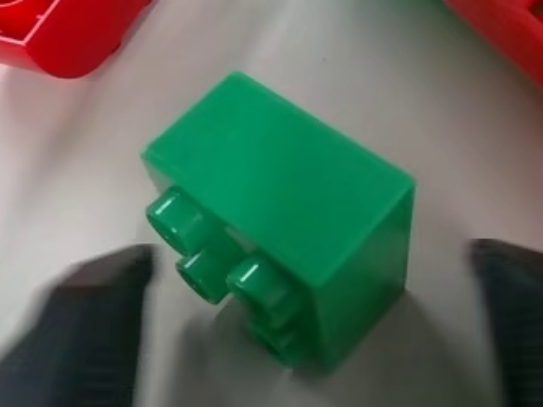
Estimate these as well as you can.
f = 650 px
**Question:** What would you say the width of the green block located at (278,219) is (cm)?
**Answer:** 4.3

